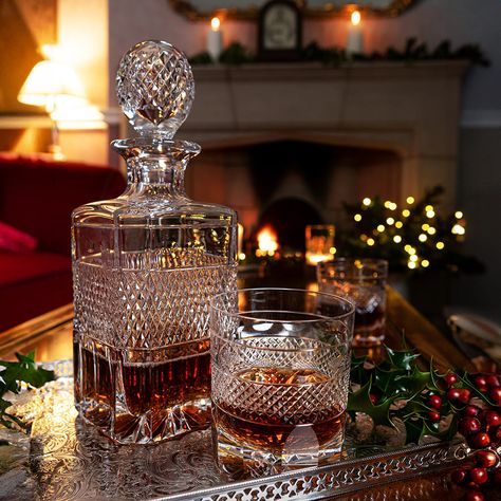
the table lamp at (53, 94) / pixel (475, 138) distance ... 1.92 m
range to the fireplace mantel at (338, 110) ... 4.27 m
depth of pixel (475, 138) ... 4.33 m
